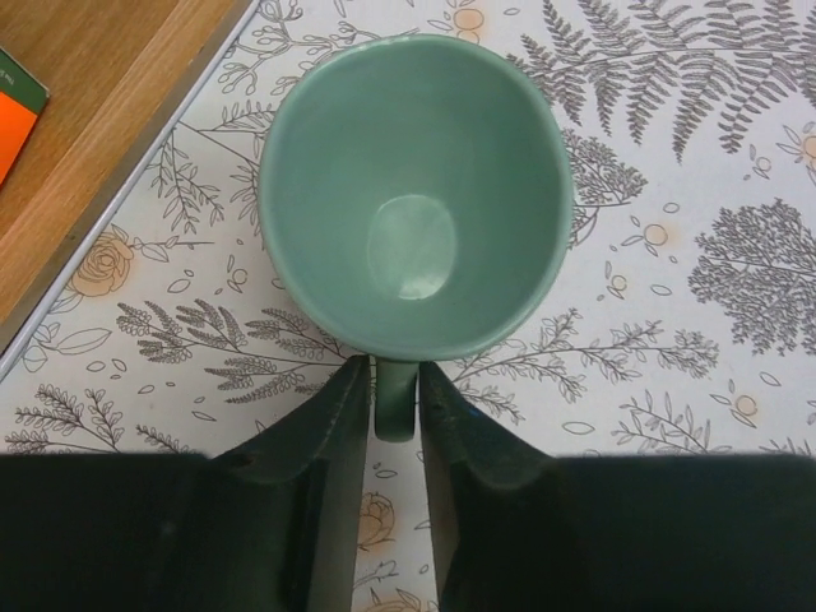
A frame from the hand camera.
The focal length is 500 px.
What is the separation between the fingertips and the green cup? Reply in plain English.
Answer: I'd put it at 7.1 cm.
